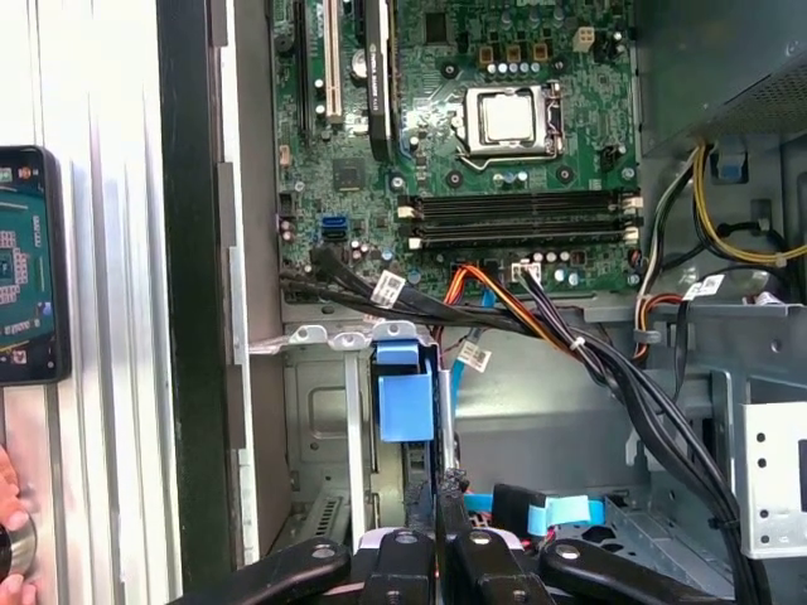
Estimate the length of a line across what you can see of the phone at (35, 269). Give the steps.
Real size ≈ 16.4 cm
Edges: (35, 146), (35, 382)
Size in the image = 382 - 146 = 236 px
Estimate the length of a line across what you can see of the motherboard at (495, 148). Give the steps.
Real size ≈ 24.3 cm
Edges: (278, 148), (634, 148)
Size in the image = 634 - 278 = 356 px
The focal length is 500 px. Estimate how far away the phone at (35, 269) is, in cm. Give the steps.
Depth = focal length · real size / size in the image = 500 · 16.4 / 236 = 34.7 cm
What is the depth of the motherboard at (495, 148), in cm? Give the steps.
Depth = focal length · real size / size in the image = 500 · 24.3 / 356 = 34.1 cm
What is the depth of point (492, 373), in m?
0.356
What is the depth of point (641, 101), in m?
0.346
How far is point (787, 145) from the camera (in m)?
0.344
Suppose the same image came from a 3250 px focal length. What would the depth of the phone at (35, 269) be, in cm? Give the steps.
Depth = focal length · real size / size in the image = 3250 · 16.4 / 236 = 225.8 cm
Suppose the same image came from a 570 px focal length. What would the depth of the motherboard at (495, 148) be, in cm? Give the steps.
Depth = focal length · real size / size in the image = 570 · 24.3 / 356 = 38.9 cm
